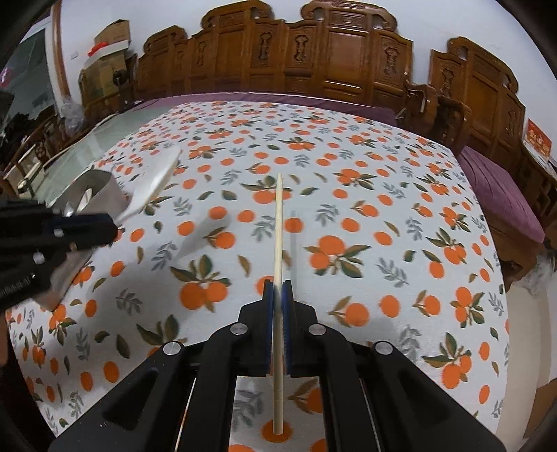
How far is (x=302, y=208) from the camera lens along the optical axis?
0.240 meters

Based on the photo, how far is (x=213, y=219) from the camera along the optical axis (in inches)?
9.05

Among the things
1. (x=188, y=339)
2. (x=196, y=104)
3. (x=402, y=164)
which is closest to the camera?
(x=188, y=339)

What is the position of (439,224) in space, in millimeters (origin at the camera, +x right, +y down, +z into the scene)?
(215, -14, 223)

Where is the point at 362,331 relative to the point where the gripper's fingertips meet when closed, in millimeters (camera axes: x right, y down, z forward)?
(68, 41, 21)

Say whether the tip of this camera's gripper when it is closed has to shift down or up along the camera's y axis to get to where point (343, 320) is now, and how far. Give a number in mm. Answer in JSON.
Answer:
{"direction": "down", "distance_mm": 33}

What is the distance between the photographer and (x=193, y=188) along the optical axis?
0.877 feet

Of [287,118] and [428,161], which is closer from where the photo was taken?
[428,161]

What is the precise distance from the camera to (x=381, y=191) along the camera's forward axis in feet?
0.857

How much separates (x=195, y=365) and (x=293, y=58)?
1.308 meters

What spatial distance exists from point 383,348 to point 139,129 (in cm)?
69.7

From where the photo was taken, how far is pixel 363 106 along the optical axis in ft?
2.765

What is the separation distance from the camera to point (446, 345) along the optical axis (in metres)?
0.130

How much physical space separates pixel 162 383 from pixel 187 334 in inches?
4.51

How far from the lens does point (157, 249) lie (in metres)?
0.204

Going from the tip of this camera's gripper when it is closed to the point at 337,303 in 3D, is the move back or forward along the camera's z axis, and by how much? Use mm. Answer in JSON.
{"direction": "forward", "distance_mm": 38}

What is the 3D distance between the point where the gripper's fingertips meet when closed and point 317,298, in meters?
0.055

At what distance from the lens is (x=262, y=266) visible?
0.630 ft

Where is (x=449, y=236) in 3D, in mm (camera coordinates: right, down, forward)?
(221, 2, 210)

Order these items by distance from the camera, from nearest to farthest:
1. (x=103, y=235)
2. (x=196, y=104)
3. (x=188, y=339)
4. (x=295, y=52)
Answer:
(x=103, y=235)
(x=188, y=339)
(x=196, y=104)
(x=295, y=52)

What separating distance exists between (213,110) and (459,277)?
2.082ft

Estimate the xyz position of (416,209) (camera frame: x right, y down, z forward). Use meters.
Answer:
(0.184, -0.033, 0.240)

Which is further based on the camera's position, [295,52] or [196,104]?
[295,52]

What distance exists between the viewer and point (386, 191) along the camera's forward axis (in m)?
0.261

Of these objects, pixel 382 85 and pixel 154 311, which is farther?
pixel 382 85

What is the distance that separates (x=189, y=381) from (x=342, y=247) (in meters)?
0.178

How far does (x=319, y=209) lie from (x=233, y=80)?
1283 mm
